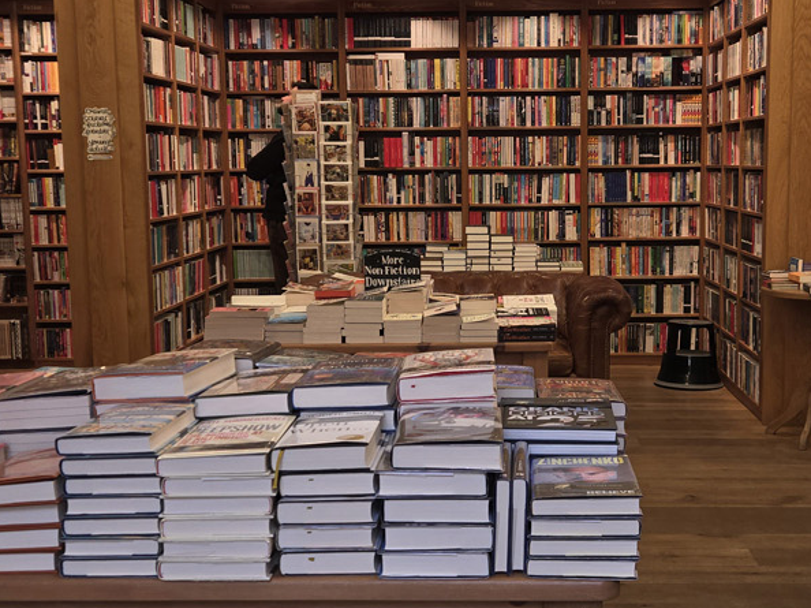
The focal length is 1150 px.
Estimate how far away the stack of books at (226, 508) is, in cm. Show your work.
Edges: (229, 416), (229, 581)
Real span ≈ 23.9 cm
Span in the image = 581 − 416 = 165 px
Depth = focal length × real span / span in the image = 1150 × 23.9 / 165 = 166.6 cm
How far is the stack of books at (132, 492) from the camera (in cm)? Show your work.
Edges: (125, 404), (125, 577)
Real span ≈ 25.5 cm
Span in the image = 577 − 404 = 173 px
Depth = focal length × real span / span in the image = 1150 × 25.5 / 173 = 169.5 cm
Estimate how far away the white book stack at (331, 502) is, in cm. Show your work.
Edges: (334, 412), (331, 575)
Real span ≈ 23.8 cm
Span in the image = √((334 − 331)² + (575 − 412)²) = 163 px
Depth = focal length × real span / span in the image = 1150 × 23.8 / 163 = 167.9 cm
